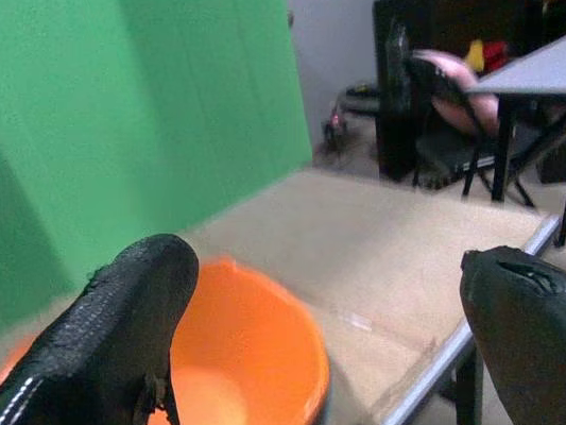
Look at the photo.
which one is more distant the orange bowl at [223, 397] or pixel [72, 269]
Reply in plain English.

Of the orange bowl at [223, 397] and pixel [72, 269], the one sitting further away is pixel [72, 269].

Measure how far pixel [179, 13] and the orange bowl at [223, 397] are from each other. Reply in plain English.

Pixel [179, 13] and the orange bowl at [223, 397] sit about 383 mm from each other.

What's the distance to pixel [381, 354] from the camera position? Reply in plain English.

The depth of pixel [381, 354] is 305 mm.

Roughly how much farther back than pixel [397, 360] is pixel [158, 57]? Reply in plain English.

The camera's distance to pixel [158, 57] is greater than its distance to pixel [397, 360] by 160 mm.

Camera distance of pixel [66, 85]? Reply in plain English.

The z-distance from the camera to pixel [66, 85] is 406 mm.

